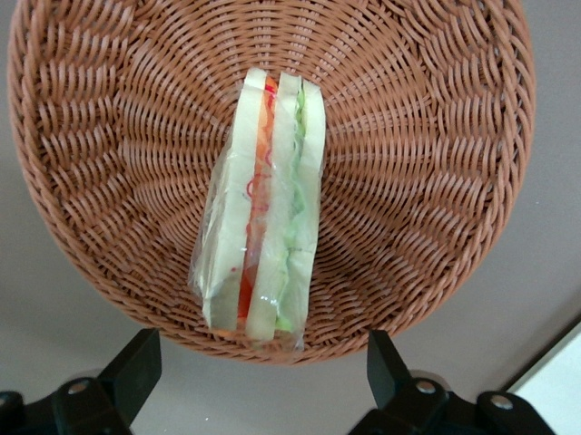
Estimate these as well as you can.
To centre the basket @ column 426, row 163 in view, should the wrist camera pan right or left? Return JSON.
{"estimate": "right"}
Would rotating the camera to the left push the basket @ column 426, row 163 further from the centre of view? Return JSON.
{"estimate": "yes"}
